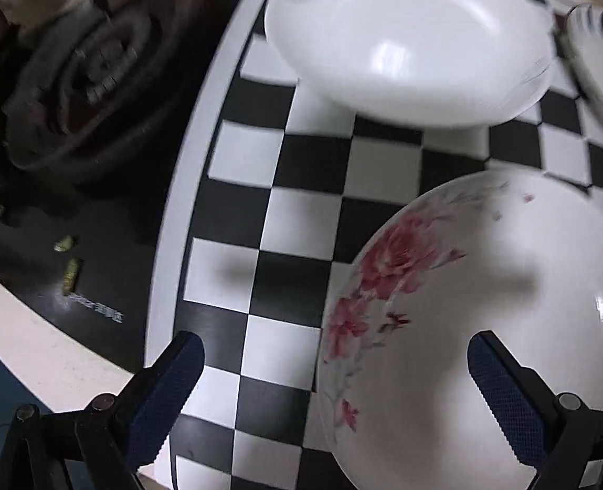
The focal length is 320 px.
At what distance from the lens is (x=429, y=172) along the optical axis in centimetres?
18.1

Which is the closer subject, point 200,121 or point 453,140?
point 453,140

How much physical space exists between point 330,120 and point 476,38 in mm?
144

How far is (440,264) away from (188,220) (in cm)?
15.5

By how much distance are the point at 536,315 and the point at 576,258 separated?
47 millimetres

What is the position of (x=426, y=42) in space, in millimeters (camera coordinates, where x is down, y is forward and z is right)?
(-155, 196, 91)

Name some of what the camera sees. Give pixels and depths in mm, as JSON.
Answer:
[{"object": "pink-flower plate", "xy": [429, 364], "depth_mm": 163}, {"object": "gas burner", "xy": [102, 56], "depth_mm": 228}]

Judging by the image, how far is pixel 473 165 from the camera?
0.579ft

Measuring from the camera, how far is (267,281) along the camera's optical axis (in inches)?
7.37

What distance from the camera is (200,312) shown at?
0.191 m

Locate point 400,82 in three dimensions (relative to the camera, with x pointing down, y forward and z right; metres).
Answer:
(-0.112, 0.193, 0.066)

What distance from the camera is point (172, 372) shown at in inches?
3.40

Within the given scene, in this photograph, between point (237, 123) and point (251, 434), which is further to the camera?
point (237, 123)

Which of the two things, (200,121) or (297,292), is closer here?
(297,292)

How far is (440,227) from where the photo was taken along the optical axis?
0.159 metres

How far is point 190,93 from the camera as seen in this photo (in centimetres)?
20.8

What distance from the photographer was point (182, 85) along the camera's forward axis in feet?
0.690

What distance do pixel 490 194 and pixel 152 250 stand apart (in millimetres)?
210
